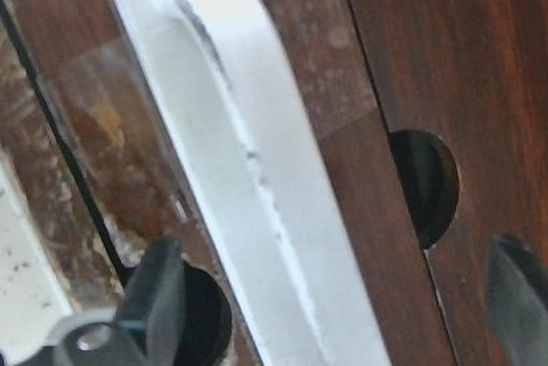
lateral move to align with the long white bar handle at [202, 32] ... 27 mm left
